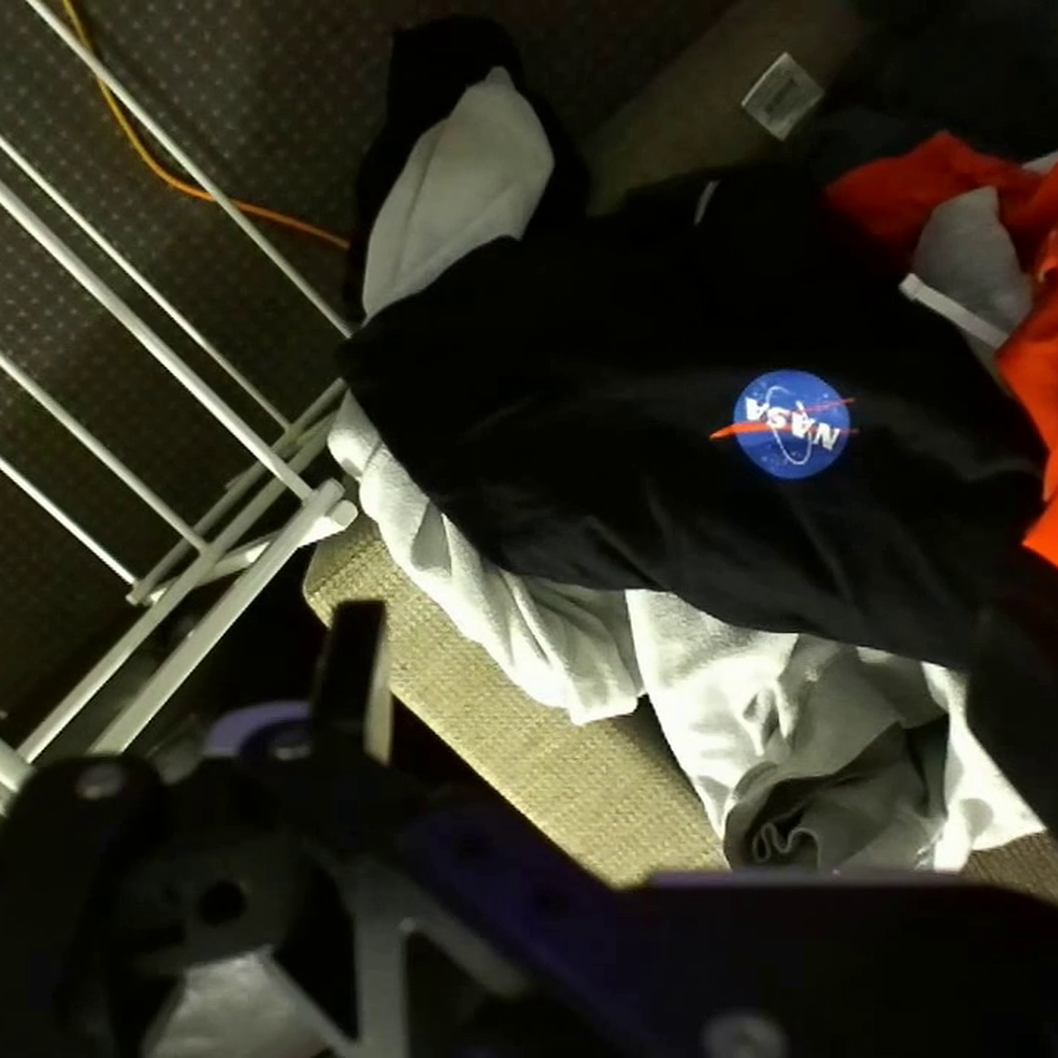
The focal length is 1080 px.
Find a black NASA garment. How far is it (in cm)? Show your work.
Pixel: (673, 401)
Edges: (388, 309), (1041, 464)
Size in pixels = √((1041 - 388)² + (464 - 309)²) = 671 px
Actual size ≈ 37.1 cm
Depth = focal length · actual size / size in pixels = 1080 · 37.1 / 671 = 59.7 cm
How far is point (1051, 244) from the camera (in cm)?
53.8
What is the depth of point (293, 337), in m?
1.326
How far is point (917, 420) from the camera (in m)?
0.564
